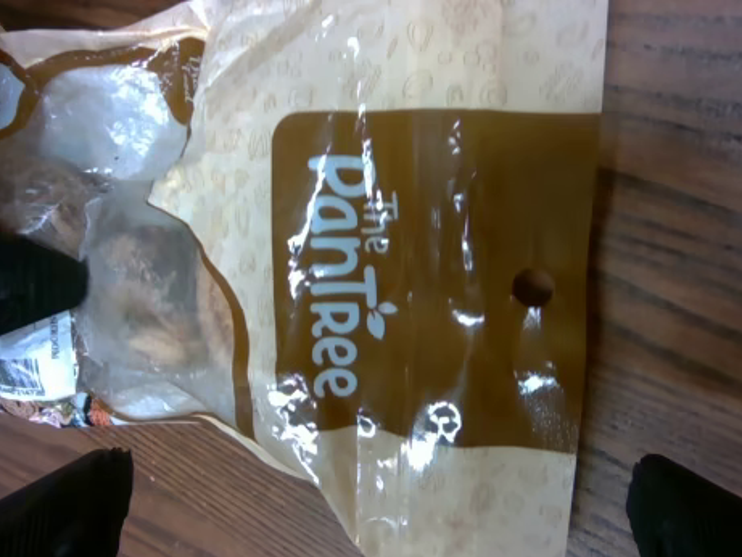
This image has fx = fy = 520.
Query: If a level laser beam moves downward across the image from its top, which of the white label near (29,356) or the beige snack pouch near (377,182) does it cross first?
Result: the beige snack pouch
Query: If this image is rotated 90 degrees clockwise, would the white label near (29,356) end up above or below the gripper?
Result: above
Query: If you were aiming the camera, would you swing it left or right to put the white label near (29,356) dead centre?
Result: left
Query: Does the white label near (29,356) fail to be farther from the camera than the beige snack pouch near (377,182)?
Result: no
